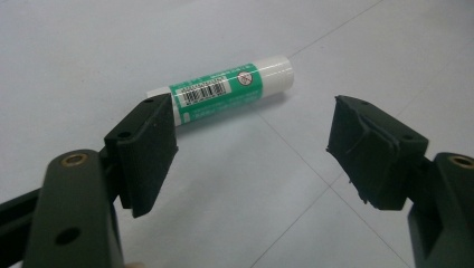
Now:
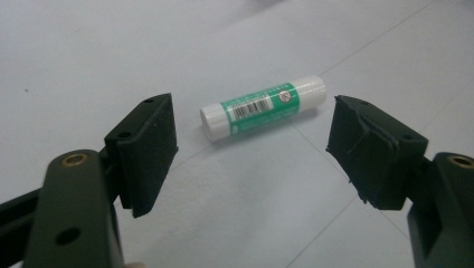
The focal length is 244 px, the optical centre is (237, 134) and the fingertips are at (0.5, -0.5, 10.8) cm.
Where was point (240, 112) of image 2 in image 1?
[192, 96]
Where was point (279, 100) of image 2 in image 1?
[239, 83]
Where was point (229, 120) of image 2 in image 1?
[178, 105]
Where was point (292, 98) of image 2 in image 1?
[253, 81]
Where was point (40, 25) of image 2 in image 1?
out of view
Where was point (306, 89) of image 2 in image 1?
[271, 71]
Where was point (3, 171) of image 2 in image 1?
out of view
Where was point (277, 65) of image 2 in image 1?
[242, 45]
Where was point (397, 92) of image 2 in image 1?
[372, 76]
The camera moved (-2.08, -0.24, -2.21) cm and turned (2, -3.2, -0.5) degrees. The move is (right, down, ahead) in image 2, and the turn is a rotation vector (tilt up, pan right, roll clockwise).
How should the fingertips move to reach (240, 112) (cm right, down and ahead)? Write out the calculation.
Match in image 1: (192, 96)
Lens distortion: small
Corrected for the turn = (192, 96) rotated by (-2, 3.2, 0.5) degrees = (206, 105)
Shift in x = 206 - 240 = -34 px
Pixels from centre = 206 - 237 = -31 px
Depth = (focal length · move right - pixels from centre · move ahead) / shift = (244 · (-2.08) - (-31) · (-2.21)) / (-34) = (-507.52 - 68.51) / (-34) = -576.03 / (-34) = 16.9 cm
Right of the camera = (x - centre x) · depth / focal length = (240 - 237) · 16.9 / 244 = 0.2 cm
Down from the camera = (y - centre y) · depth / focal length = (112 - 134) · 16.9 / 244 = -1.5 cm
From the fingertips = (right, down, depth) - fingertips = (0.2, -1.5, 16.9) - (0.5, -0.5, 10.8) = (-0.3, -1.0, 6.1) cm
Between the fingers? no
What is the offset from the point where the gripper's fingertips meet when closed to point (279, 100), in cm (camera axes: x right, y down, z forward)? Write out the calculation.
Match in image 1: (239, 83)
Lens distortion: small
Corrected for the turn = (239, 83) rotated by (-2, 3.2, 0.5) degrees = (253, 92)
Shift in x = 253 - 279 = -26 px
Pixels from centre = 253 - 237 = 16 px
Depth = (focal length · move right - pixels from centre · move ahead) / shift = (244 · (-2.08) - 16 · (-2.21)) / (-26) = (-507.52 - (-35.36)) / (-26) = -472.16 / (-26) = 18.2 cm
Right of the camera = (x - centre x) · depth / focal length = (279 - 237) · 18.2 / 244 = 3.1 cm
Down from the camera = (y - centre y) · depth / focal length = (100 - 134) · 18.2 / 244 = -2.5 cm
From the fingertips = (right, down, depth) - fingertips = (3.1, -2.5, 18.2) - (0.5, -0.5, 10.8) = (2.6, -2.0, 7.4) cm
Between the fingers? no
